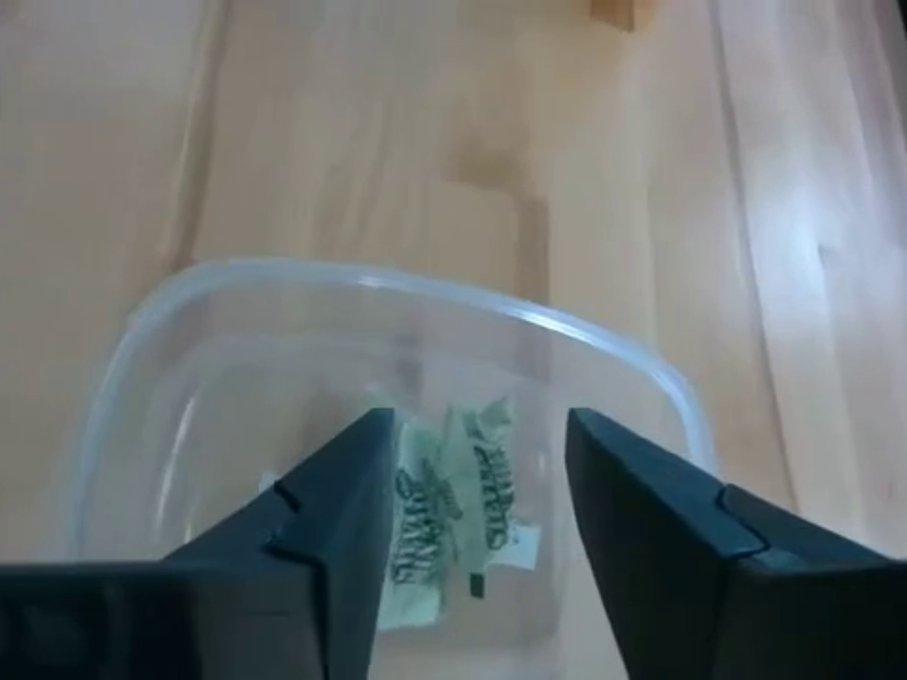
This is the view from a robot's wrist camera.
tcp to the container at <138, 378> along the approach axis, how far
(Unit: inches) Tell me briefly.

Approx. 2.0 inches.

Tell me the sideways distance I'd have to cover to line up with the container at <138, 378>. (Unit: inches) Tell me briefly.

About 3.5 inches left, I think.

